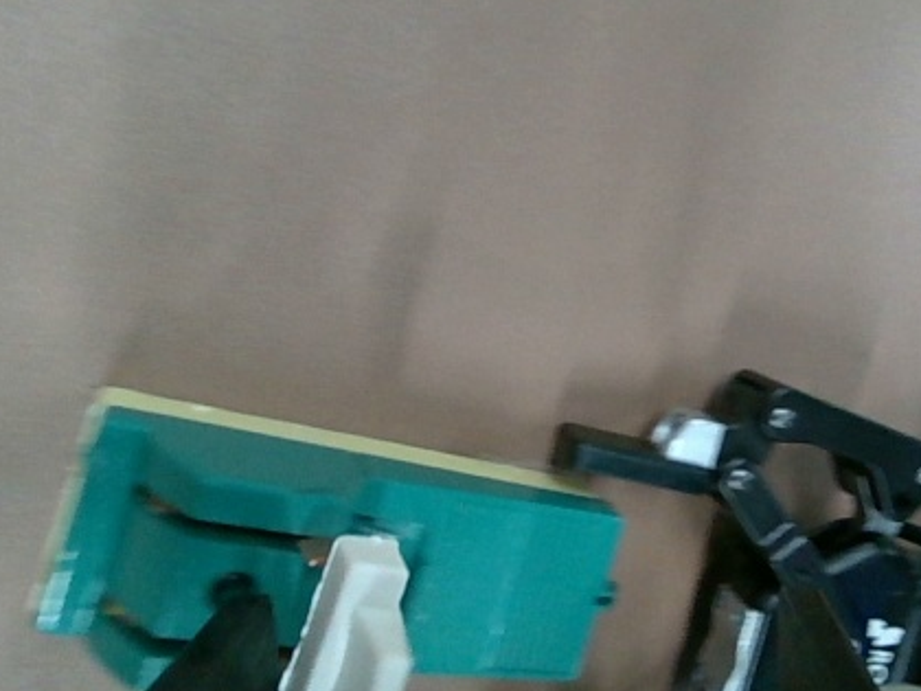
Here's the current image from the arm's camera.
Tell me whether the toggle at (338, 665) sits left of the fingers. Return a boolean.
True
